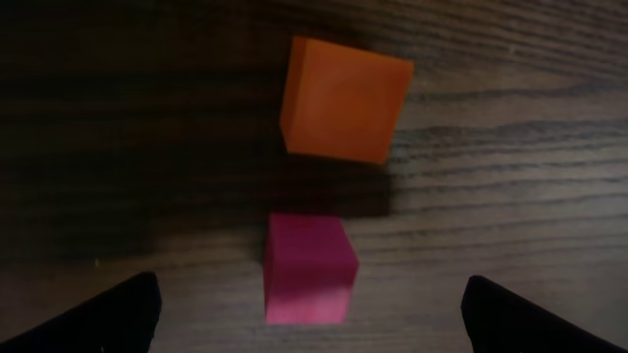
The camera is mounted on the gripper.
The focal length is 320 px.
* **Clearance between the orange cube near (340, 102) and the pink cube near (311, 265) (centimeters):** 3.0cm
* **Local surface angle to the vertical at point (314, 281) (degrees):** 88°
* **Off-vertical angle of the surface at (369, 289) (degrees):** 90°
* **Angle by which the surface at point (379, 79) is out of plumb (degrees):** 89°
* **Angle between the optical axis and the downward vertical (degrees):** 27°
